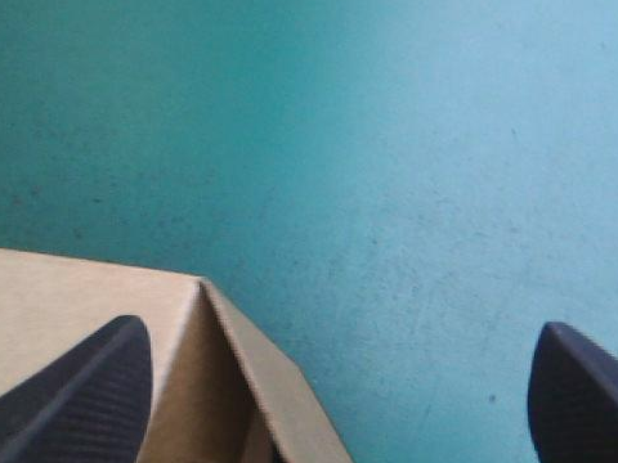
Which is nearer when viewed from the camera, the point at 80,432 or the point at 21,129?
the point at 80,432

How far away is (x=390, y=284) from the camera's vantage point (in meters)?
0.394

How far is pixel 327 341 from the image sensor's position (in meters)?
0.391

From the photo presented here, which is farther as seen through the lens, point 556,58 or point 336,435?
point 556,58

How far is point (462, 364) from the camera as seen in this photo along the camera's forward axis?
1.223ft

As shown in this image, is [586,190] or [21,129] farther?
[21,129]

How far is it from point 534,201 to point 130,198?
27.0 centimetres

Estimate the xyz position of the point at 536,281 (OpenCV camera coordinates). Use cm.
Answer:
(13.6, 3.0, 37.9)

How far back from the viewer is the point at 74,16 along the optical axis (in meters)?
0.508

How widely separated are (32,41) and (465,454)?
0.435 metres

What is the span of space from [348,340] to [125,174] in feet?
0.647

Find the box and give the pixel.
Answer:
(54, 305)

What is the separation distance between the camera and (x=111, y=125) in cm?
46.9

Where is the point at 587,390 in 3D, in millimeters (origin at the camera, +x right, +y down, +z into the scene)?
(43, 24, 98)

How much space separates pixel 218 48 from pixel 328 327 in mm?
227

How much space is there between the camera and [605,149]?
0.397 metres

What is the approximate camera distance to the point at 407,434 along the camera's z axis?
367 millimetres

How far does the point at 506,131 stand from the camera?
412mm
